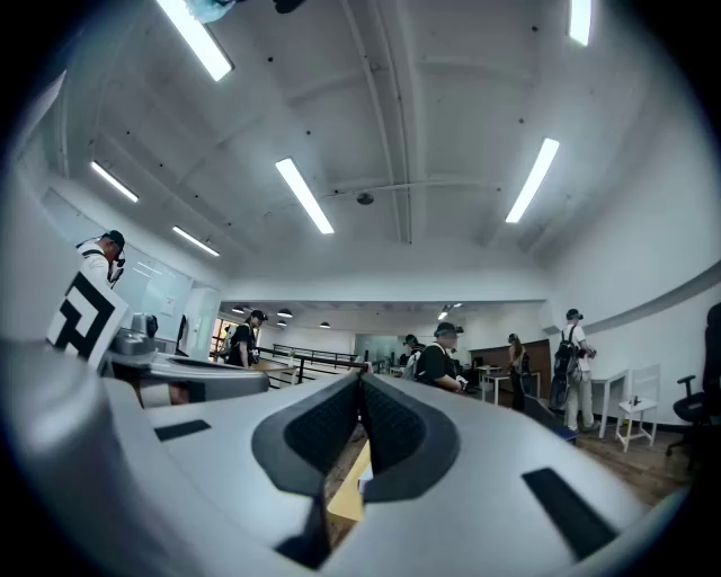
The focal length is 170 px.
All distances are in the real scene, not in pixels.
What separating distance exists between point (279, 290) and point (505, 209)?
4.770 meters

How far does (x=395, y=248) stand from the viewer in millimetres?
3428

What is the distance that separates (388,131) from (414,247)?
2.173m

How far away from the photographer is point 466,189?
2.135 m

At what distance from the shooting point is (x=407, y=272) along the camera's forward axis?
3.199 meters

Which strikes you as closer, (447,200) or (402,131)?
(402,131)

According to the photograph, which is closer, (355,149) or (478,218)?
(355,149)

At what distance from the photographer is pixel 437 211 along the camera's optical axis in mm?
2655

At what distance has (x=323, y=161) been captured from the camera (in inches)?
82.38

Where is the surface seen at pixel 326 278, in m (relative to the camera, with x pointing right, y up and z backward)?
(-0.806, 0.193, -3.552)

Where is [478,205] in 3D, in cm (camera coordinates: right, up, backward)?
(189.2, 136.6, -234.3)

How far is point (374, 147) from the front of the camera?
1.845 metres

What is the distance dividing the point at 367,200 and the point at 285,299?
2843 mm

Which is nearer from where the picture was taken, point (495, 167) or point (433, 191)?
point (495, 167)

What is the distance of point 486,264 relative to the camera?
2862mm

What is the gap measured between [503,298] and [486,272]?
0.577 metres

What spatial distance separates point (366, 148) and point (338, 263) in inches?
88.97

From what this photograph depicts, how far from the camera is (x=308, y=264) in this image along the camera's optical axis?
380.1 cm

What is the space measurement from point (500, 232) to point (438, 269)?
4.413 ft

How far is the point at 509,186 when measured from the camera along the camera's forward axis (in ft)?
5.837

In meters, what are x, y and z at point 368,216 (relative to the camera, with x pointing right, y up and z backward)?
(0.093, 1.351, -3.081)

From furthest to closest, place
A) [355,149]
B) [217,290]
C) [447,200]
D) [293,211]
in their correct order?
[217,290]
[293,211]
[447,200]
[355,149]

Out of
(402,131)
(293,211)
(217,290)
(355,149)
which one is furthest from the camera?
(217,290)
